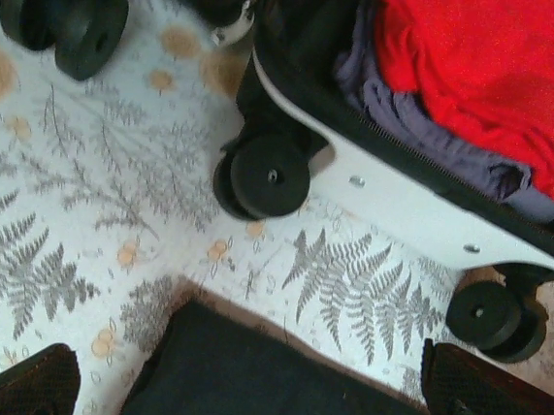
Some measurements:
lateral offset of the red garment at x=476, y=69 from the gripper fingers? I need it in inches. Answer: right 6.4 inches
What's the vertical misalignment between the gripper heading and the red garment at x=476, y=69, seen in the wrist cam? I need it in inches. Answer: up 2.3 inches
